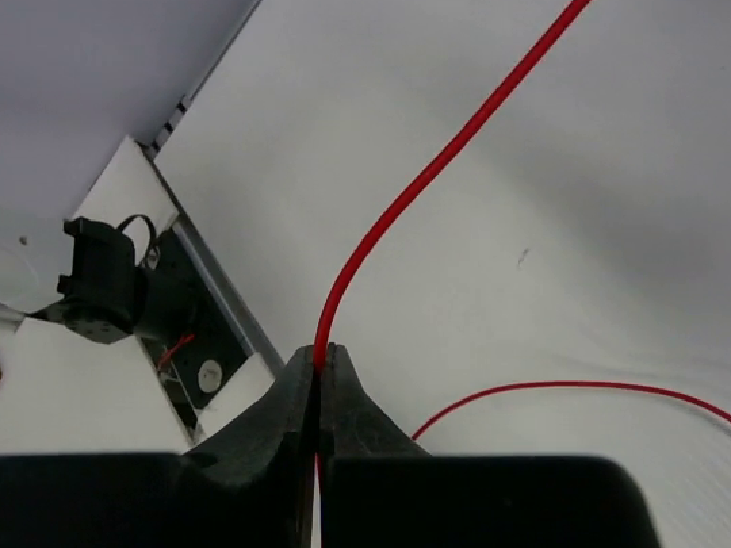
- Figure out whether the surface at <604, 49> or the surface at <343, 445> is nearer the camera.
A. the surface at <604, 49>
B. the surface at <343, 445>
- B
- Need the camera-distance difference: the surface at <496, 317> minus the surface at <688, 221>.
A. 3.8 in
B. 1.9 in
C. 0.4 in
D. 0.9 in
- B
- What distance is there between the surface at <343, 445> and the surface at <604, 49>?
A. 26.7 in
B. 7.4 in
C. 14.1 in
- C
- Could you tell me how far apart the surface at <138, 56> and the surface at <127, 46> really are in inches?
- 0.6 in
- Which of the surface at <127, 46> and the surface at <524, 88> is the camera farther from?
A. the surface at <127, 46>
B. the surface at <524, 88>
- A
- How far is the surface at <138, 56> from me, looking through this camera?
A. 46.2 in
B. 24.3 in
- B
